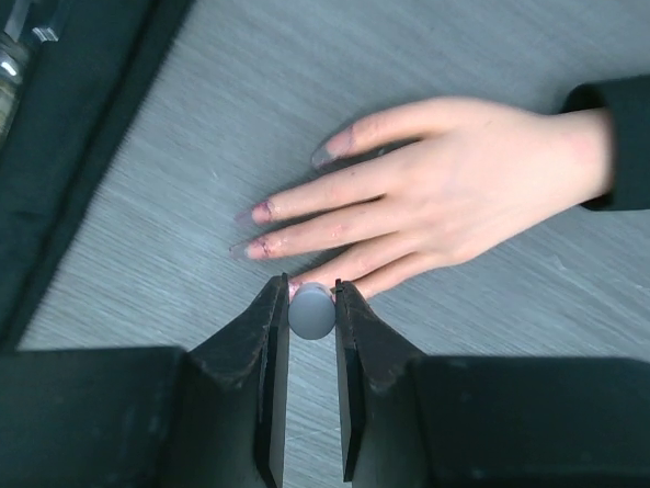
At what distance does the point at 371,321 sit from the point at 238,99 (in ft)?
0.539

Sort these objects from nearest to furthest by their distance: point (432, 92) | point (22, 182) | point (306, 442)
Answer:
point (22, 182) < point (432, 92) < point (306, 442)

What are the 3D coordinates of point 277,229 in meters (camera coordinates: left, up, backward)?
(0.025, 0.008, -0.229)

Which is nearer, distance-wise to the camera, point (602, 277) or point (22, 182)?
point (22, 182)

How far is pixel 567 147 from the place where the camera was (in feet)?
0.692

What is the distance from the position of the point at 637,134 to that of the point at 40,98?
0.291 meters

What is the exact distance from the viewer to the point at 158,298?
0.235 meters

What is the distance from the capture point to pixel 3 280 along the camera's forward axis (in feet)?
0.703

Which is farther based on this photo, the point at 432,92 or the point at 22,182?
the point at 432,92

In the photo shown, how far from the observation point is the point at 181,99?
221 mm

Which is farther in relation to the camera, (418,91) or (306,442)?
(306,442)

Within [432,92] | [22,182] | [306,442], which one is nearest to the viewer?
[22,182]

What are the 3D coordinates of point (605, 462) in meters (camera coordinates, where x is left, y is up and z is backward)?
(-0.019, -0.015, -0.030)

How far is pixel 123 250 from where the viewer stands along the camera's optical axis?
22.9cm

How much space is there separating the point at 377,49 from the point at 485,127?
2.85 inches

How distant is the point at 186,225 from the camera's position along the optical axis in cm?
23.1

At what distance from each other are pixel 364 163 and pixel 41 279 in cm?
17.6

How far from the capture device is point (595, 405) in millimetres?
32

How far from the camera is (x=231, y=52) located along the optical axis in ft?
0.725

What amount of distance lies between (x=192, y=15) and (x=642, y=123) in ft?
0.755

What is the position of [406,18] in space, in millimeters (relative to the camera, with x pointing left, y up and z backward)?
(-44, 123, -230)

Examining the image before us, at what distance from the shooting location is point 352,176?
21.3 centimetres

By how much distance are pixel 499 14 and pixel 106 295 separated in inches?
10.48
